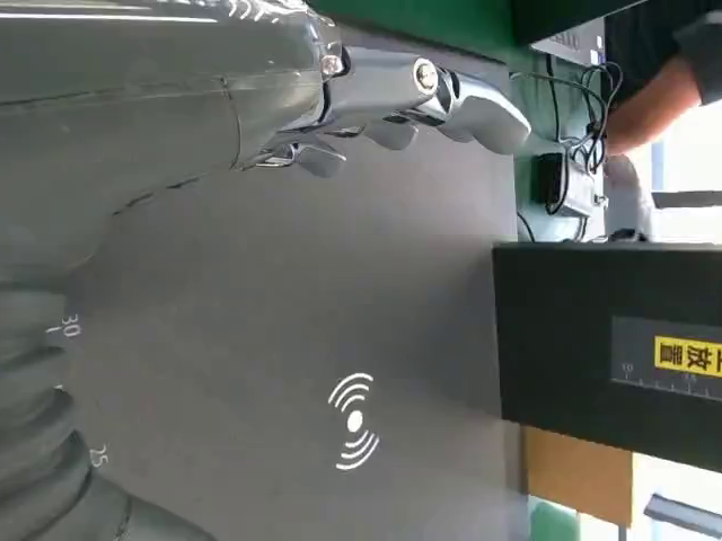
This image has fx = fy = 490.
Estimate the camera's range to the point at column 328, row 431. Round it. 23 cm
For the log: distance between the point at column 615, row 269 and the point at column 328, row 431? Round it. 19 cm
how far away is the point at column 402, row 257 from the camera in this shot
Round it. 27 cm
From this vantage point, how far off is the point at column 108, row 431? Round it. 17 cm
What's the camera depth reading for the point at column 615, row 269? Round it. 28 cm
what depth is the point at column 703, row 441 at
Round it. 26 cm
